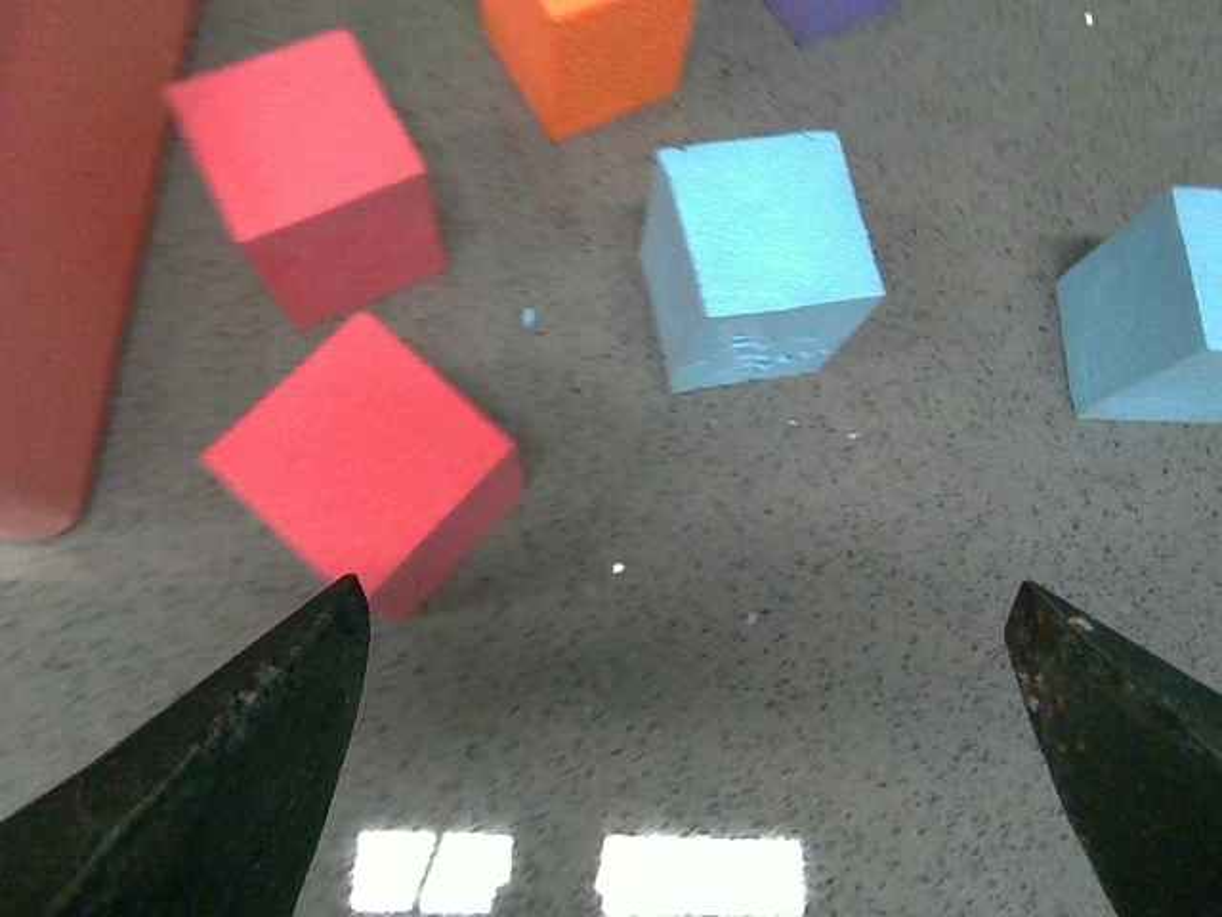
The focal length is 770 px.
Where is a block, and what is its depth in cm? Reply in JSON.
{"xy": [312, 167], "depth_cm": 23.0}
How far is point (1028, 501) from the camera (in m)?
0.28
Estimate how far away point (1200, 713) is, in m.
0.07
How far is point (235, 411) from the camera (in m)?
0.27
